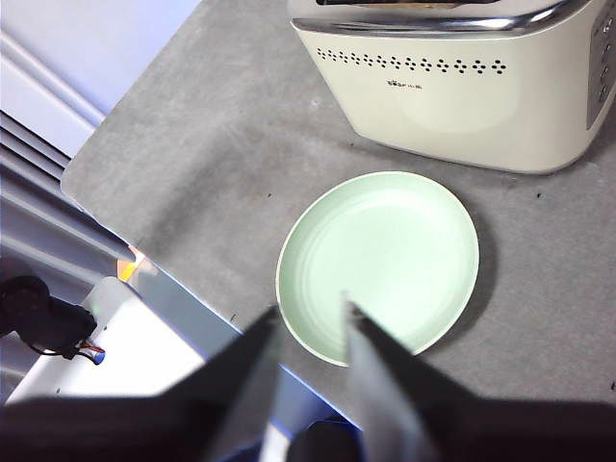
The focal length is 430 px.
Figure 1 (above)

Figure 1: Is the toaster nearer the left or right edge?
right
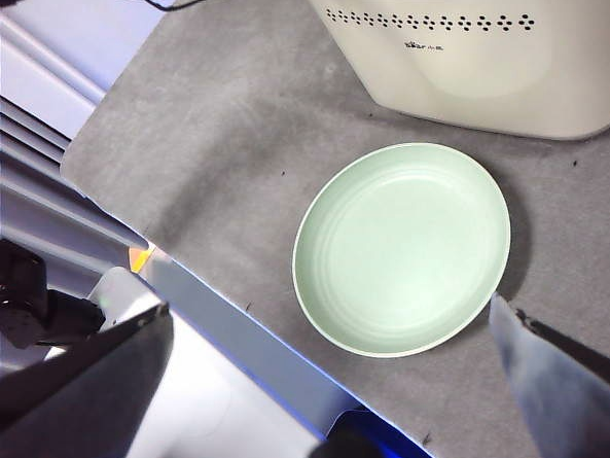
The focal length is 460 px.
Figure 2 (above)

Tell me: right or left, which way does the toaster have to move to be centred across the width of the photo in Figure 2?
left
